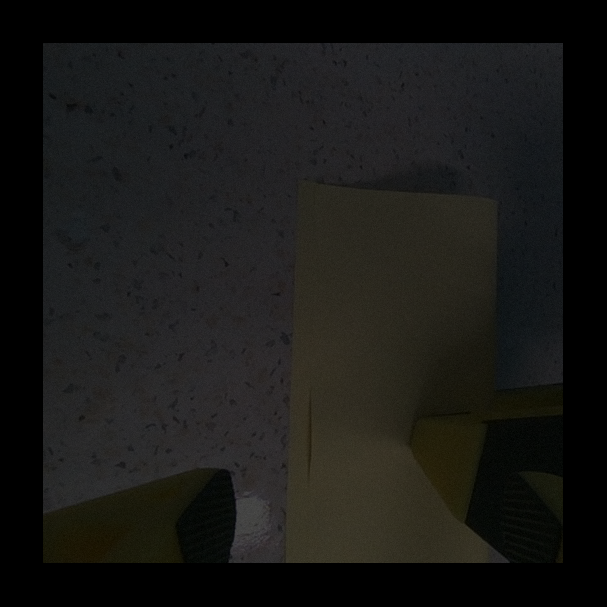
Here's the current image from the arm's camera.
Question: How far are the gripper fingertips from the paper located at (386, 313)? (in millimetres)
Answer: Looks like 112 millimeters.

